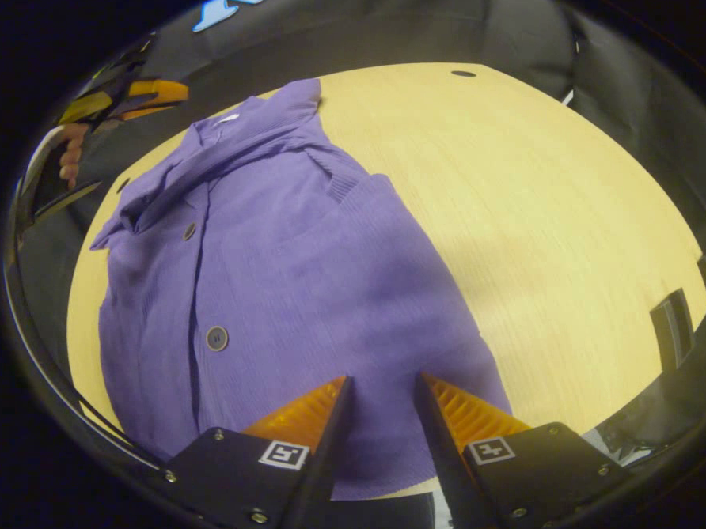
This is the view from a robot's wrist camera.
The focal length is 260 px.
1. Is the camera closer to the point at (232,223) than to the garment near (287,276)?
no
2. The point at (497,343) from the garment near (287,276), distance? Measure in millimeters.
approx 139 millimeters
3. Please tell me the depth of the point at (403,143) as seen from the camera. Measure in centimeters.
Estimated at 22 centimeters.
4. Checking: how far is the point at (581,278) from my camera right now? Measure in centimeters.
12 centimeters.
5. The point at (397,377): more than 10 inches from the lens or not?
no
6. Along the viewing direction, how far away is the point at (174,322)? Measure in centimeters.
17 centimeters from the camera.
